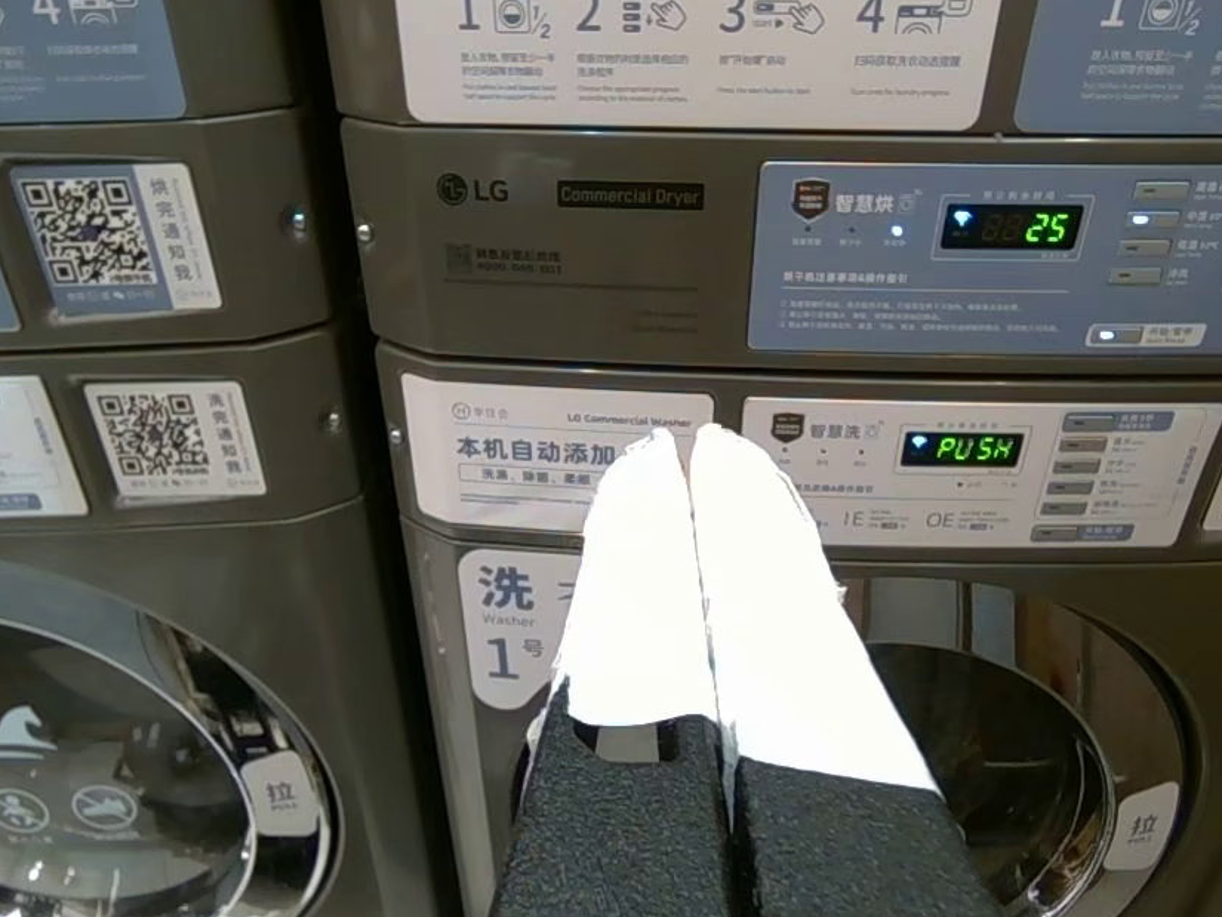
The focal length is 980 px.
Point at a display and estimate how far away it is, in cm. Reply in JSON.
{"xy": [1034, 227], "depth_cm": 50.4}
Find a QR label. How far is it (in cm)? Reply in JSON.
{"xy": [171, 424], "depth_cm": 62.4}
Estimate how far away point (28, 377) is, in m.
0.596
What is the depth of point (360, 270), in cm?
62.2
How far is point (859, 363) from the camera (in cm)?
55.2
